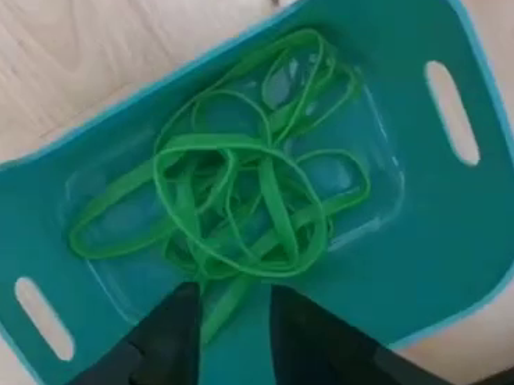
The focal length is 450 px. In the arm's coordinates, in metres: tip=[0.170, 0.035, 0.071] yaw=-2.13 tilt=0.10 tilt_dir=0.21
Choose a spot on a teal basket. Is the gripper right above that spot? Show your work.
Teal basket: at (445, 271)
Going straight down, the gripper lands at: (235, 224)
Error right in the picture ≈ 0.067 m
Error up in the picture ≈ -0.007 m
Picture right, in the arm's axes = (cos(yaw), sin(yaw)) = (cos(-2.13), sin(-2.13)) = (-0.531, -0.848)
Picture up, in the arm's axes = (-sin(yaw), cos(yaw)) = (0.848, -0.531)
Move = error right · picture right + error up · picture up = 0.067 · (-0.531, -0.848) + (-0.007) · (0.848, -0.531) = (-0.042, -0.053) m
Goal = tip + move = (0.170, 0.035) + (-0.042, -0.053) = (0.128, -0.018) m
Distance to move = √((-0.042)² + (-0.053)²) = 0.068 m
Lined up (within 0.02 m)? 0.068 ≥ 0.02, so no
